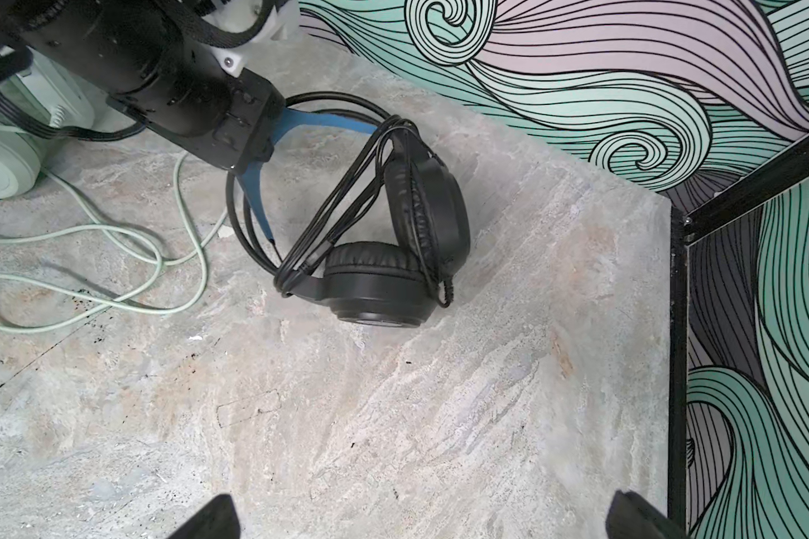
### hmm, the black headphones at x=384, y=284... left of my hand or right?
left

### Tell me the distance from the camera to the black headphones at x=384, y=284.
around 0.282 m

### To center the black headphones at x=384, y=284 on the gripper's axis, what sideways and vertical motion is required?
left: 0.026 m, then down: 0.030 m

